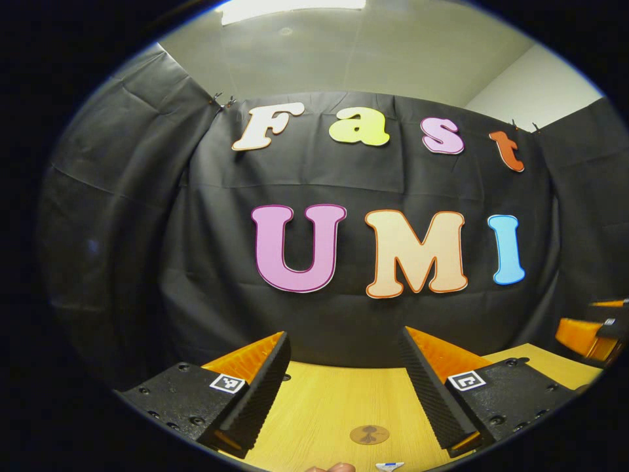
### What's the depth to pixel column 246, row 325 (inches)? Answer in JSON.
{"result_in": 25.9}

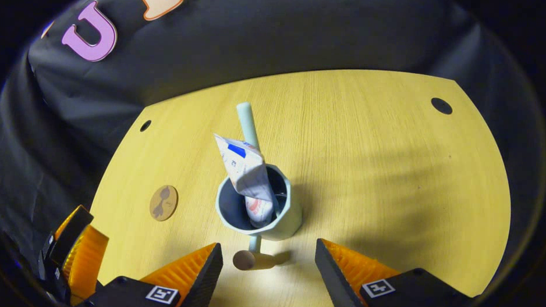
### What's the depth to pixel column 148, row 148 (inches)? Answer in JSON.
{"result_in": 18.1}

